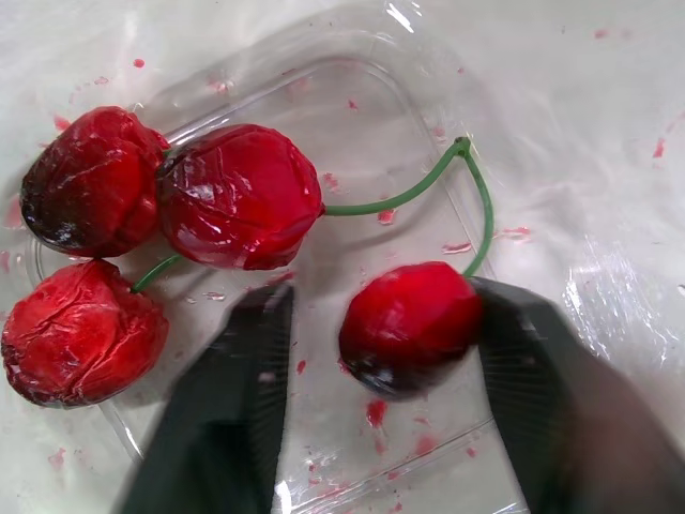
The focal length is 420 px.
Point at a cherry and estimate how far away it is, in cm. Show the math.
Position in the image: (412, 320)
Opposite edges: (356, 378), (460, 274)
Size in pixels = sqrt((460 - 356)^2 + (378 - 274)^2) = 147 px
Real size ≈ 3.0 cm
Depth = focal length * real size / size in pixels = 420 * 3.0 / 147 = 8.6 cm
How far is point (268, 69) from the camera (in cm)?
10.9
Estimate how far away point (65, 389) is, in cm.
9.0
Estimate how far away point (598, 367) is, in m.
0.063
